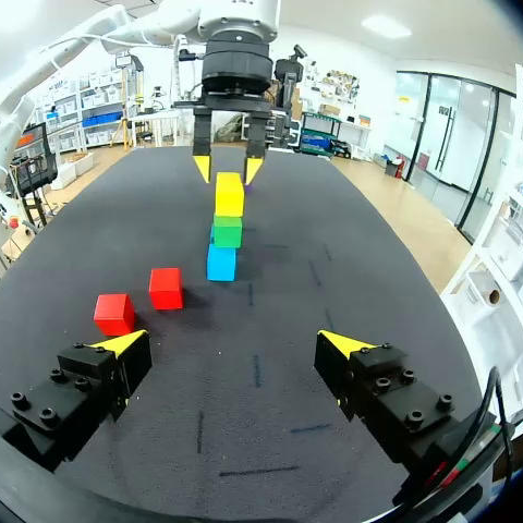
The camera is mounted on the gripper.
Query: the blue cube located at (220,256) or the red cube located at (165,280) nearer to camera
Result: The red cube
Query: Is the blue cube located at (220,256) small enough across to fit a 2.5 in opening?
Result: Yes
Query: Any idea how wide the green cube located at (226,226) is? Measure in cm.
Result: About 2.9 cm
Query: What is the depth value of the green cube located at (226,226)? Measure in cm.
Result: About 24.1 cm
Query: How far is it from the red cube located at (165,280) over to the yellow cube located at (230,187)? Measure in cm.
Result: About 12.0 cm
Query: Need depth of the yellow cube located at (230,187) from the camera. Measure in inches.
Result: About 9.6 in
